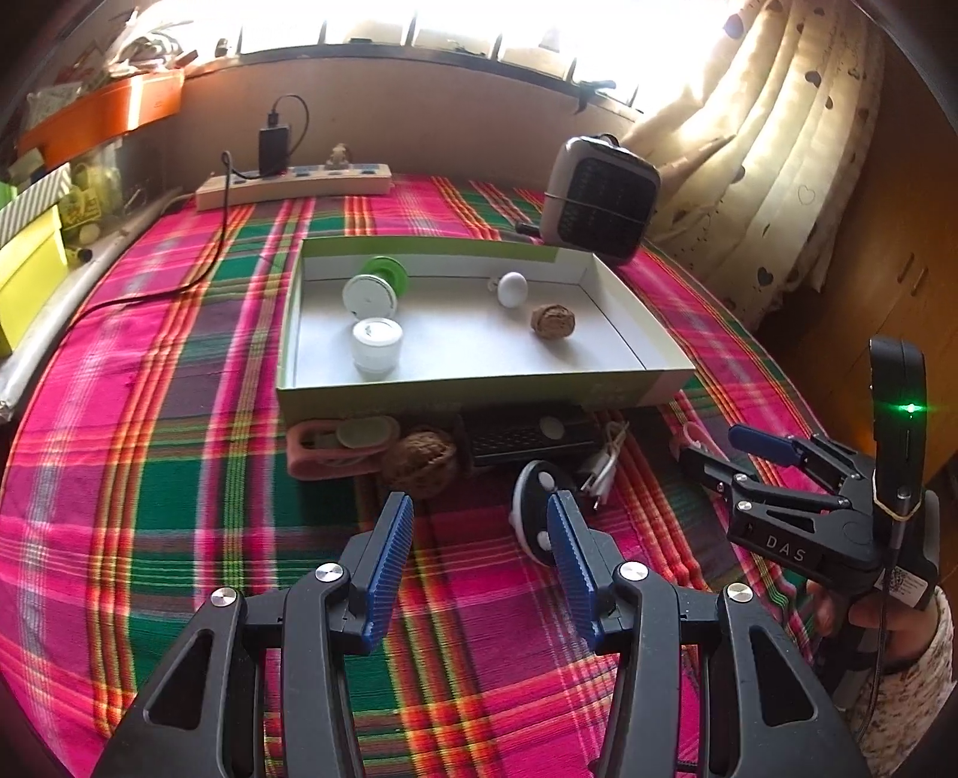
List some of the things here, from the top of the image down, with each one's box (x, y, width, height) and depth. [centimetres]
black power adapter: [258, 94, 52, 84], 31.0 cm
white power strip: [196, 164, 196, 47], 33.6 cm
shallow cardboard box: [277, 236, 416, 190], 21.9 cm
white ball: [497, 272, 31, 36], 24.7 cm
small white container: [351, 317, 52, 57], 17.9 cm
black keypad device: [462, 403, 140, 64], 15.7 cm
pink plastic object: [286, 419, 114, 62], 13.4 cm
white cable: [579, 422, 50, 87], 16.8 cm
black and white disc: [510, 460, 66, 107], 14.7 cm

